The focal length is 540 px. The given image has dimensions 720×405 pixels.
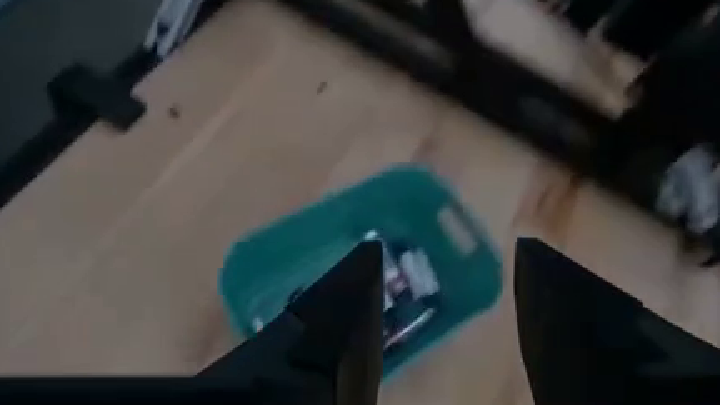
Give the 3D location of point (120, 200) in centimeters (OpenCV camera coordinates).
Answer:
(-14.8, -0.2, 34.5)

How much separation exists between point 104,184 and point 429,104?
9.63 inches

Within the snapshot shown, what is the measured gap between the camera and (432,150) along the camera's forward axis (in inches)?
16.40

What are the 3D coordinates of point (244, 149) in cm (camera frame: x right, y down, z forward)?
(-8.0, -3.8, 38.0)

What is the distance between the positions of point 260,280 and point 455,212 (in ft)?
0.422

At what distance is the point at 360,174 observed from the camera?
39.3 cm

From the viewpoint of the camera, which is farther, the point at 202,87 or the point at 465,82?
the point at 465,82

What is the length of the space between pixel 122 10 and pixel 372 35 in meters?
0.193

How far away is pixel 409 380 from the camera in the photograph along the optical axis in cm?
33.3

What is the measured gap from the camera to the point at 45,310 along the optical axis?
1.009 feet

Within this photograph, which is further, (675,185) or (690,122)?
(675,185)

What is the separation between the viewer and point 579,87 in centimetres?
46.7

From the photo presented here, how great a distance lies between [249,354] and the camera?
2.56 inches

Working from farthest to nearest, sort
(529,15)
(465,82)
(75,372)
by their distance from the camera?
(529,15) → (465,82) → (75,372)

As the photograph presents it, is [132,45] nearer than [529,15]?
Yes

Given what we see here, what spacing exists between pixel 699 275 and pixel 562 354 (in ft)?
1.377

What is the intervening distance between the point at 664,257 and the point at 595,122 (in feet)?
0.398

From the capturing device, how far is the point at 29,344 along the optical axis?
0.980 ft

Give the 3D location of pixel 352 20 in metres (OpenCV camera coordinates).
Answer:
(-0.006, -0.151, 0.441)

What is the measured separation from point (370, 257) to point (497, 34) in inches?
17.45

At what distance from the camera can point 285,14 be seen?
44.7 cm

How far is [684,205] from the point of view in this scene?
1.382ft

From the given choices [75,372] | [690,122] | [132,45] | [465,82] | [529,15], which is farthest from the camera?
[529,15]
